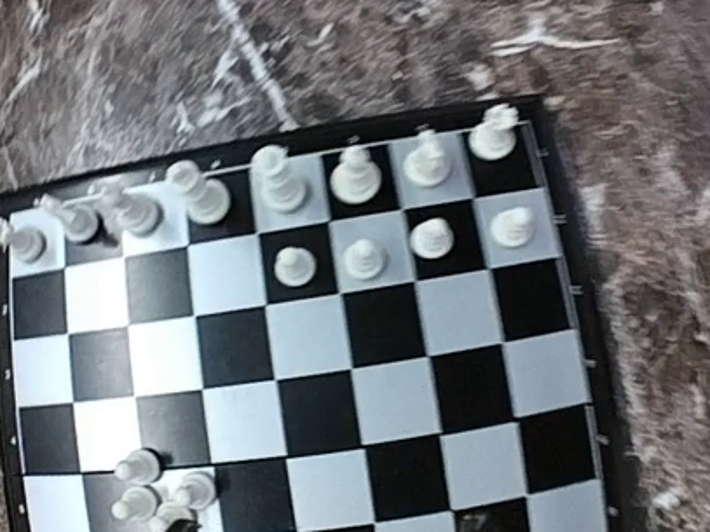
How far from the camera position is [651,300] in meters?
0.26

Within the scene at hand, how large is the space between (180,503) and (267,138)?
6.38 inches

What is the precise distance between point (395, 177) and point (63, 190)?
6.28 inches

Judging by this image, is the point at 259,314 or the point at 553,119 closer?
the point at 259,314

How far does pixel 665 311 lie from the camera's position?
0.840 ft

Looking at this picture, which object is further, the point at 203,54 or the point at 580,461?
the point at 203,54

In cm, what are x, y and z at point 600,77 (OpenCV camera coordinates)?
(12.8, -9.6, 28.2)

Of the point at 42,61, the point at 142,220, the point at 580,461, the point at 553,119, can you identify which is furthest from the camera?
the point at 42,61

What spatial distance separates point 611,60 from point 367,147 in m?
0.14

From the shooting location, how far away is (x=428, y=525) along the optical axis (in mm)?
227

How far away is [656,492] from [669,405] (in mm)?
41

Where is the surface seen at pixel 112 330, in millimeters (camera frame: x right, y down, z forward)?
(-107, 29, 249)

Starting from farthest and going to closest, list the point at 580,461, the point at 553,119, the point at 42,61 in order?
1. the point at 42,61
2. the point at 553,119
3. the point at 580,461

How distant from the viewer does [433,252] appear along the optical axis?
247 millimetres

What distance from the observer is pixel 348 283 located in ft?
0.82

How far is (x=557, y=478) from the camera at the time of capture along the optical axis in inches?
8.99

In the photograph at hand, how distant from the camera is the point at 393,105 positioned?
0.932 ft

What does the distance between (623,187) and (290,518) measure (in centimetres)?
21.4

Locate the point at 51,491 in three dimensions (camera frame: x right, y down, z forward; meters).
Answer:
(-0.137, 0.104, 0.235)

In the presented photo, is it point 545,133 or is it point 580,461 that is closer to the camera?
point 580,461

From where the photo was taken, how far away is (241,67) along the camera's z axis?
0.961 feet

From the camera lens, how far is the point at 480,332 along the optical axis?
0.24m

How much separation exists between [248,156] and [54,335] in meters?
0.12
